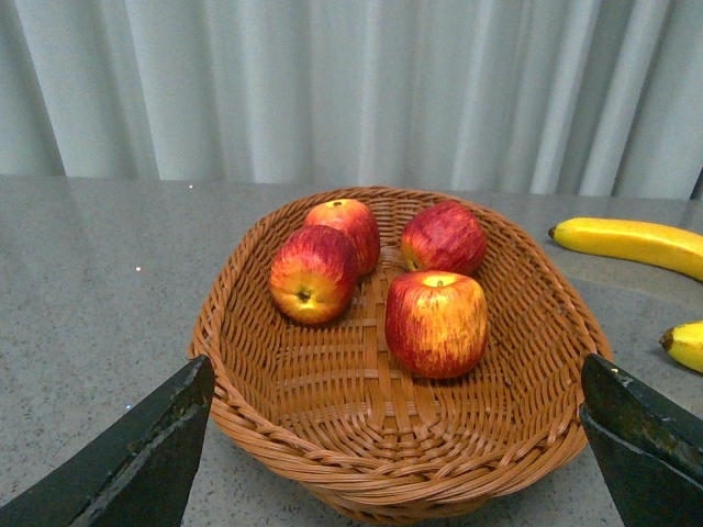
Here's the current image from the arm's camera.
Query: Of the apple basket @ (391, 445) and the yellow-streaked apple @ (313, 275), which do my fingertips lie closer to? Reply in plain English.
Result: Of the apple basket and the yellow-streaked apple @ (313, 275), the fingers are closer to the apple basket.
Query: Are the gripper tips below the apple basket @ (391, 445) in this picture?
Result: No.
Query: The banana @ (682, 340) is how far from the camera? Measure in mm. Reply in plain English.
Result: The camera sees the banana @ (682, 340) at a depth of 317 mm.
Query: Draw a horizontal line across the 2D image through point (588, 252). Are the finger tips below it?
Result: Yes.
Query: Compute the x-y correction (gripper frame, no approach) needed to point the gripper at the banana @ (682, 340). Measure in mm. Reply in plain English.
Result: In the end effector's frame, pointing the fingers straight at the banana @ (682, 340) calls for a shift of 233 mm right and 134 mm down.
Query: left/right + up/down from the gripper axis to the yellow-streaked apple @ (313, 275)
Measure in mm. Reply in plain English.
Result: The alignment correction needed for the yellow-streaked apple @ (313, 275) in the gripper frame is 35 mm left and 89 mm down.
